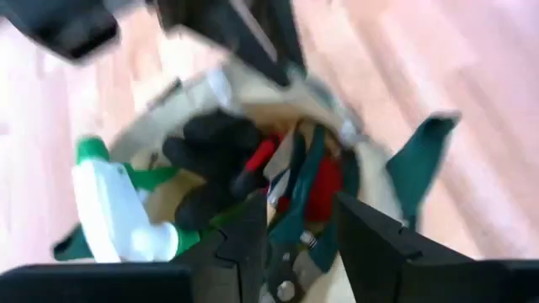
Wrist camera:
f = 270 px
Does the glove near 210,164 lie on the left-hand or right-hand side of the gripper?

left

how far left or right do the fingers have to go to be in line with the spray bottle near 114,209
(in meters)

0.085 to the left

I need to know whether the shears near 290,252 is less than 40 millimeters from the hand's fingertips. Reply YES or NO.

NO

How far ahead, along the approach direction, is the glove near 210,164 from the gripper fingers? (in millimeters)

62

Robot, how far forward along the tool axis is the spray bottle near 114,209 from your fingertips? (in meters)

0.014

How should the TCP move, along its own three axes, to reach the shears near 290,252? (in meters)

0.002 to the right / 0.068 down / 0.053 forward

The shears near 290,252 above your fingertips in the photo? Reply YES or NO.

NO

